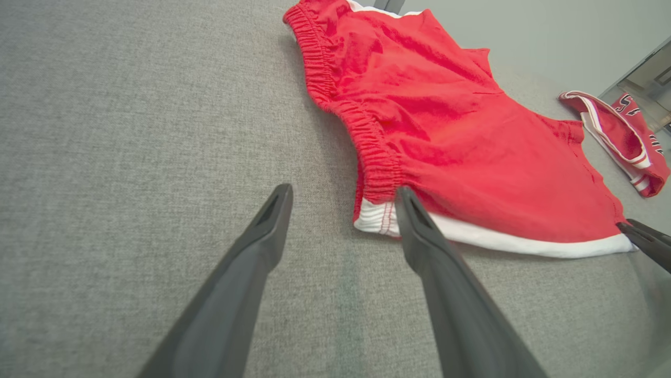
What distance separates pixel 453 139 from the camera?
188mm

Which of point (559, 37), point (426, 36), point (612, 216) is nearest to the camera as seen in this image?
point (612, 216)

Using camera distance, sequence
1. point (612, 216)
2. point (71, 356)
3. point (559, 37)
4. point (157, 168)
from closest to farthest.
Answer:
point (71, 356) → point (157, 168) → point (612, 216) → point (559, 37)

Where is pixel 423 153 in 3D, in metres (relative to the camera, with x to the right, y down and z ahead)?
(0.058, -0.018, 0.168)

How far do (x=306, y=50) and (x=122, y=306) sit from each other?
17.3cm

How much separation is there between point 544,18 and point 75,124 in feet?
3.366

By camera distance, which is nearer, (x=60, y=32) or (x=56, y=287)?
(x=56, y=287)

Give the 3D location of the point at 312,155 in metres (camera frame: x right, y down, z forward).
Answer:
(-0.014, -0.015, 0.155)

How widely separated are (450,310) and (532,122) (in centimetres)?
28.3

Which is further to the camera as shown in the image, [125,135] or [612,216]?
[612,216]

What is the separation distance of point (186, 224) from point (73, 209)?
4.5cm

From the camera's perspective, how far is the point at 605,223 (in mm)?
217

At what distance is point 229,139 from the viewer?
0.466 ft

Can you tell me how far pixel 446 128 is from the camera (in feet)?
0.659

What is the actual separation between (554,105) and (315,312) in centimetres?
46.3

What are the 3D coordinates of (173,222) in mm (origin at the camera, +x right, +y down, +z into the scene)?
(-72, 19, 112)

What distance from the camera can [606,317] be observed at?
177 millimetres

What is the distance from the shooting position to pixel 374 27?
268 millimetres

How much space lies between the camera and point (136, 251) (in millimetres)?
101

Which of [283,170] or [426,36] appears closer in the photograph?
[283,170]

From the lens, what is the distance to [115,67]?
14.4cm

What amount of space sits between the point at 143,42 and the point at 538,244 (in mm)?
295

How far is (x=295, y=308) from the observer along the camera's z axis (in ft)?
0.367
